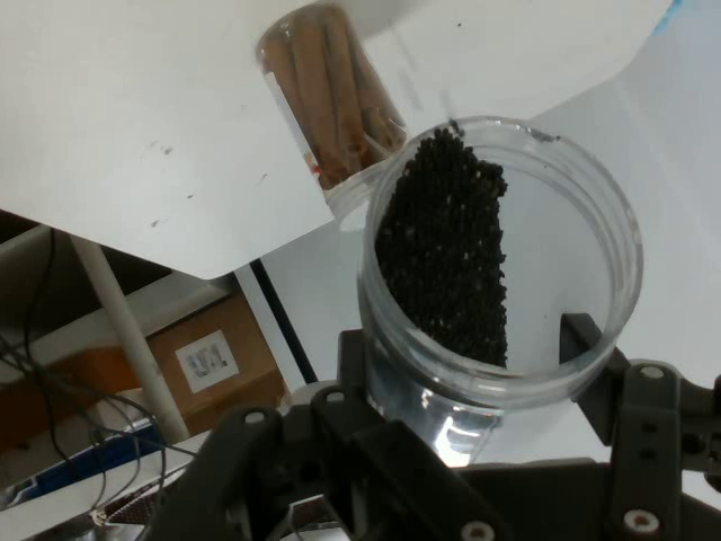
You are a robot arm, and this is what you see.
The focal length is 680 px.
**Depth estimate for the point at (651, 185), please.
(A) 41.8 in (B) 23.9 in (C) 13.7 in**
A

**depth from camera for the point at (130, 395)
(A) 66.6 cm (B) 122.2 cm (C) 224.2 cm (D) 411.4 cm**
B

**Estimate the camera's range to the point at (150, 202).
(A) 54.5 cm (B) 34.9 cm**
A

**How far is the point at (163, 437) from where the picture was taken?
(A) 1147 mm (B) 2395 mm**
A

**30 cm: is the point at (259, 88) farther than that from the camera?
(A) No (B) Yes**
B

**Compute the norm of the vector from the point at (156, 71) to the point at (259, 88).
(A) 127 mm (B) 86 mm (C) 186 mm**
B

